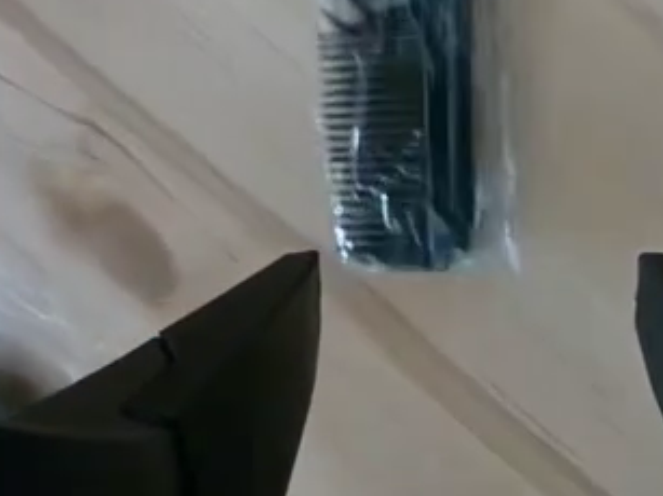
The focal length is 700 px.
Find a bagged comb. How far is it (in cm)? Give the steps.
Pixel: (407, 35)
Endpoints: (321, 28), (487, 17)
Span in the image = sqrt((487 - 321)**2 + (28 - 17)**2) = 166 px
True span ~ 3.4 cm
Depth = focal length * true span / span in the image = 700 * 3.4 / 166 = 14.3 cm
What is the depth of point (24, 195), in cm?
16.3
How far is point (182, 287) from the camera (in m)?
0.164
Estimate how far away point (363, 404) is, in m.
0.165
